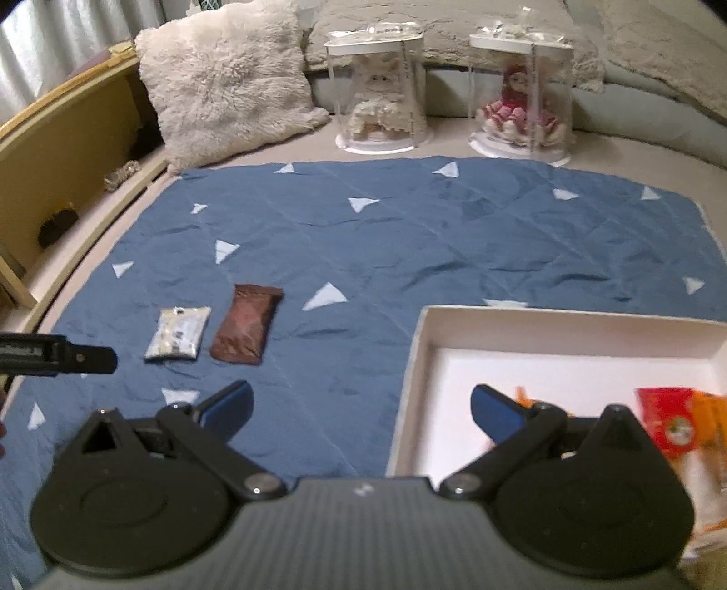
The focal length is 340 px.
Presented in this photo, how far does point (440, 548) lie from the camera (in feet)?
0.134

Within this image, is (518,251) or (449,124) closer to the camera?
(518,251)

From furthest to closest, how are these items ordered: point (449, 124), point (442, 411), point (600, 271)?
point (449, 124) → point (600, 271) → point (442, 411)

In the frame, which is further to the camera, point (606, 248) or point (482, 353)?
point (606, 248)

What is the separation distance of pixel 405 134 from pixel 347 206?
0.256 meters

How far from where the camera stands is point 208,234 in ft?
1.412

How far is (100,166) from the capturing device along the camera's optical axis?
63.1cm

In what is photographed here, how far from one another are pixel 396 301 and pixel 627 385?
231 mm

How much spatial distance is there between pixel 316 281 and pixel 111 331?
269 mm

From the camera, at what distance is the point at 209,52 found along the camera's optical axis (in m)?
0.467

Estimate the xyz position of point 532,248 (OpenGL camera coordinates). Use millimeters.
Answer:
(184, 66, -330)

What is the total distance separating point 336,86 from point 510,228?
440mm

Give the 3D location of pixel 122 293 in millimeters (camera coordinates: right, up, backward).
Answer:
(-325, 20, -370)

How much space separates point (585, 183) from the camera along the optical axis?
0.389 metres

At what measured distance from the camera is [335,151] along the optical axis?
602 millimetres

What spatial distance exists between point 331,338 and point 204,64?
1.968ft

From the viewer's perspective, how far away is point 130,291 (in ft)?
1.220

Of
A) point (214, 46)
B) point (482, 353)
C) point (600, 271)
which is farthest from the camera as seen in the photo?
point (214, 46)

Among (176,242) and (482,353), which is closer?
(482,353)

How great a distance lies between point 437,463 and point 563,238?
0.931 feet

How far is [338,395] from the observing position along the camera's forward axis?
0.887 ft

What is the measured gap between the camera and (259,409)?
0.884ft

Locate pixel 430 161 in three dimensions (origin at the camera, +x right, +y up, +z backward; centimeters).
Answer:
(10.2, 22.4, -47.4)
